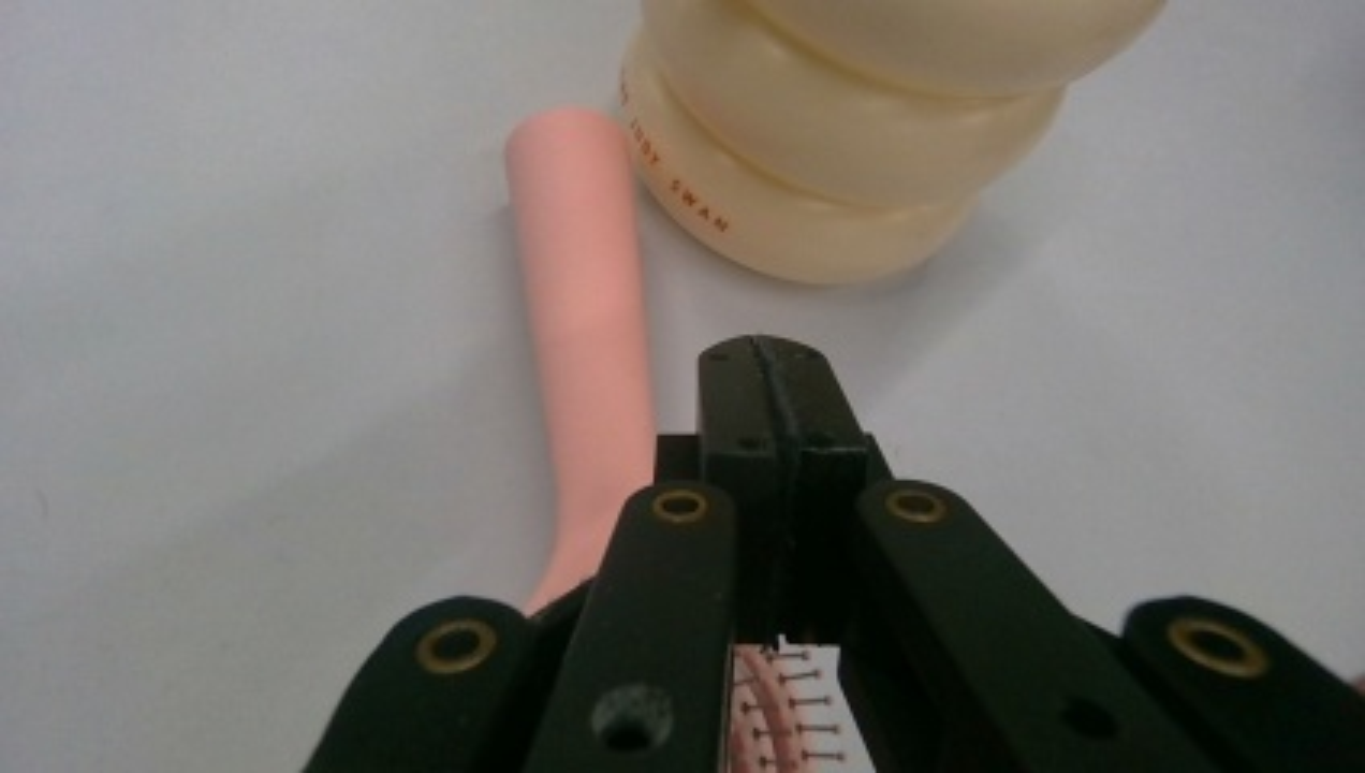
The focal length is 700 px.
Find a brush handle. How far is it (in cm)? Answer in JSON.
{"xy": [571, 185], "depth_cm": 15.9}
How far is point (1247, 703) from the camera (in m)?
0.05
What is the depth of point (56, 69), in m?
0.17
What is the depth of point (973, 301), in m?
0.20
